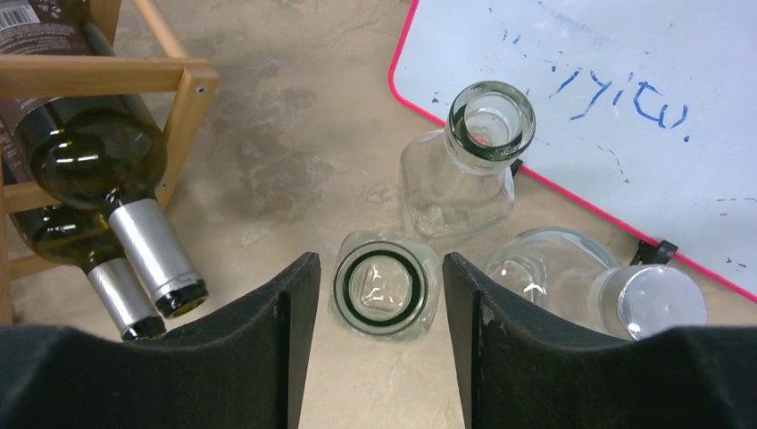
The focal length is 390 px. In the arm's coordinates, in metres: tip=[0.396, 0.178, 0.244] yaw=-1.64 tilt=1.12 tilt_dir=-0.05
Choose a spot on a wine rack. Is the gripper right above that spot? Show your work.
Wine rack: at (35, 75)
Where the gripper would land: (381, 260)
Gap right in the image ≈ -0.164 m
Gap up in the image ≈ 0.089 m
Image right, in the arm's axes = (cos(yaw), sin(yaw)) = (cos(-1.64), sin(-1.64)) = (-0.069, -0.998)
Image up, in the arm's axes = (-sin(yaw), cos(yaw)) = (0.998, -0.069)
Move = gap right · image right + gap up · image up = -0.164 · (-0.069, -0.998) + 0.089 · (0.998, -0.069) = (0.100, 0.158) m
New position = tip + move = (0.396, 0.178) + (0.100, 0.158) = (0.496, 0.336) m
Distance to move = √(0.100² + 0.158²) = 0.187 m
Lined up (within 0.02 m)? 0.187 ≥ 0.02, so no
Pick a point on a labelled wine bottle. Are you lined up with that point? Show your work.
Labelled wine bottle: at (67, 234)
Where the gripper would land: (381, 260)
Gap right in the image ≈ -0.242 m
Gap up in the image ≈ 0.036 m
Image right, in the arm's axes = (cos(yaw), sin(yaw)) = (cos(-1.64), sin(-1.64)) = (-0.069, -0.998)
Image up, in the arm's axes = (-sin(yaw), cos(yaw)) = (0.998, -0.069)
Move = gap right · image right + gap up · image up = -0.242 · (-0.069, -0.998) + 0.036 · (0.998, -0.069) = (0.053, 0.239) m
New position = tip + move = (0.396, 0.178) + (0.053, 0.239) = (0.449, 0.417) m
Distance to move = √(0.053² + 0.239²) = 0.245 m
Lined up (within 0.02 m)? 0.245 ≥ 0.02, so no
